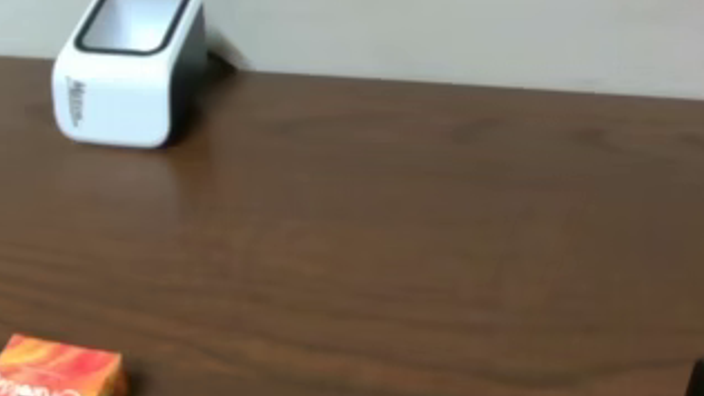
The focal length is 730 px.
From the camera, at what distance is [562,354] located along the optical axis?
347 mm

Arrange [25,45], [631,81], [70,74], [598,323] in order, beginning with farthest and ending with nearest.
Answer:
[25,45]
[631,81]
[70,74]
[598,323]

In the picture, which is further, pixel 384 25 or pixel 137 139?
pixel 384 25

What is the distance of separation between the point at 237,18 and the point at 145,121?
0.161 m

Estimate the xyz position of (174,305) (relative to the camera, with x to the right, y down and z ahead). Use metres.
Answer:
(-0.091, 0.055, 0.368)

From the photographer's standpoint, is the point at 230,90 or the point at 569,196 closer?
the point at 569,196

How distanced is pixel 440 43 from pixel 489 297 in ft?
0.914

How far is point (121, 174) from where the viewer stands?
1.571 ft

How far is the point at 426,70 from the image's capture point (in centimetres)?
60.9

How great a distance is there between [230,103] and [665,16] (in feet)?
1.118

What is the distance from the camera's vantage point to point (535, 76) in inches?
23.53

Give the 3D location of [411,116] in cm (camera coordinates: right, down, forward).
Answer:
(4.4, -6.3, 55.8)

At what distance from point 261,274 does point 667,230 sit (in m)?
0.238

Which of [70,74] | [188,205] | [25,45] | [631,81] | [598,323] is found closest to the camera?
[598,323]

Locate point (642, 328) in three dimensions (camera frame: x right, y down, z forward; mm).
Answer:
(141, 63, 364)

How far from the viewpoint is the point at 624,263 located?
40.7 centimetres

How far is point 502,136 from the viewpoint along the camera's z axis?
1.754ft

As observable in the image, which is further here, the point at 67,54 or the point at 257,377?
the point at 67,54

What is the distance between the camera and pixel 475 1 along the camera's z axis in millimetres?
573

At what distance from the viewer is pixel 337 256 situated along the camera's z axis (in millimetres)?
407

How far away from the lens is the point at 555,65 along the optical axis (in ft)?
1.939

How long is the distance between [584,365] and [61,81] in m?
0.376
